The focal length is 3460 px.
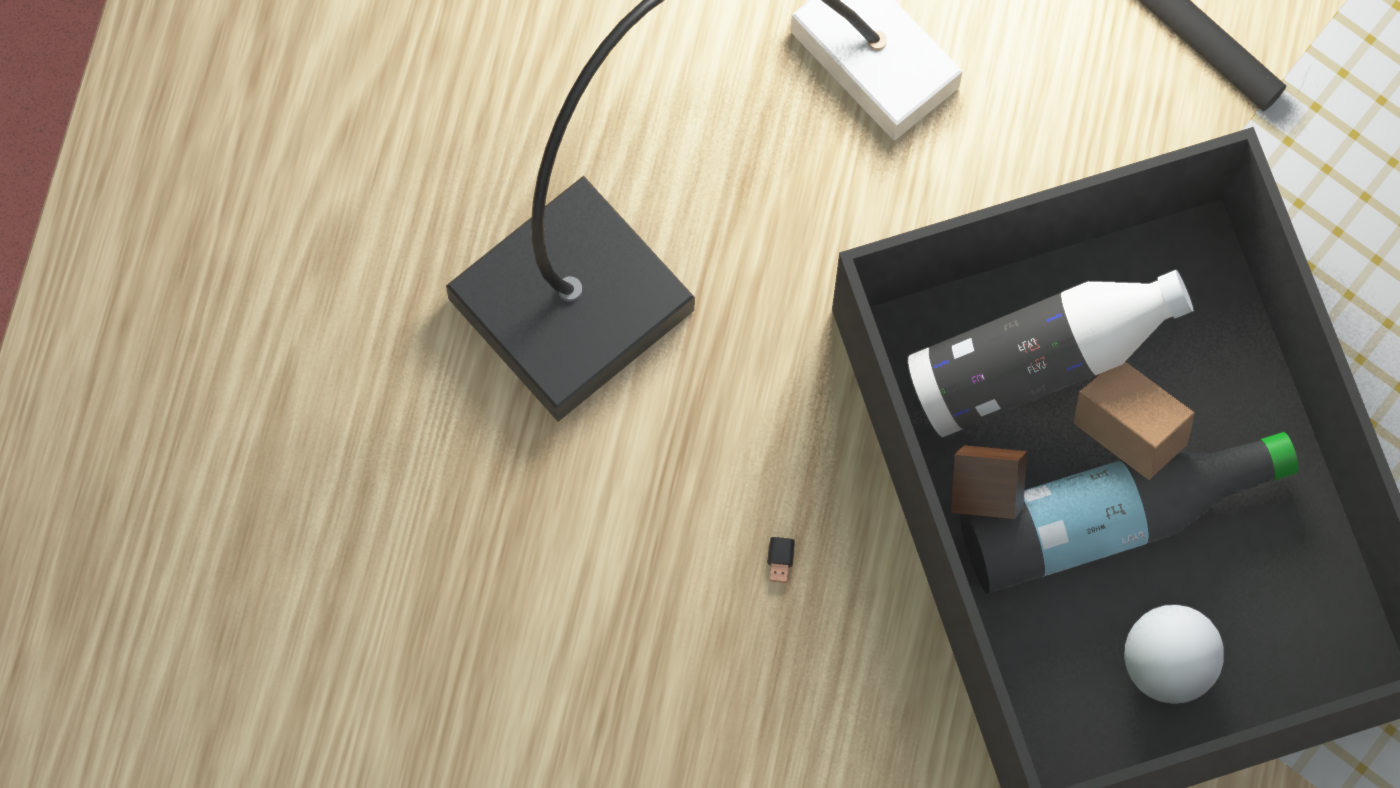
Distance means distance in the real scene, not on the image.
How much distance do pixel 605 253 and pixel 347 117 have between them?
0.224 meters

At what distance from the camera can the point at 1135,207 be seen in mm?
2437

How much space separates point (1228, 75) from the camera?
249.9 centimetres

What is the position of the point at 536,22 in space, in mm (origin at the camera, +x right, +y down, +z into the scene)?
(-119, -271, 2526)

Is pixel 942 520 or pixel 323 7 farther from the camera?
pixel 323 7

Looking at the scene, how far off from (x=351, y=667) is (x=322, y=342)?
23.7 cm

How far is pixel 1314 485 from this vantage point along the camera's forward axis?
2420 mm

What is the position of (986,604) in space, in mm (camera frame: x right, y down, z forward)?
(198, 145, 2393)

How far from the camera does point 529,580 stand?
7.872 feet

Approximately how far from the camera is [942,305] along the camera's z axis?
2459 mm

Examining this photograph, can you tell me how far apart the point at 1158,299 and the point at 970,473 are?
0.173m

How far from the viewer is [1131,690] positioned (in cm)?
237.5

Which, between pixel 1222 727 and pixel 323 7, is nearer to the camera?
pixel 1222 727

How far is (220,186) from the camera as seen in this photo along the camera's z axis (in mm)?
2486

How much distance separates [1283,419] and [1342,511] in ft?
0.252

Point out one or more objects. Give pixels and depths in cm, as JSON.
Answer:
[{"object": "box", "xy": [1134, 418], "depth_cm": 233.9}, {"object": "plug", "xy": [780, 558], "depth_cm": 239.5}]

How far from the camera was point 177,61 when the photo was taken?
2515 millimetres
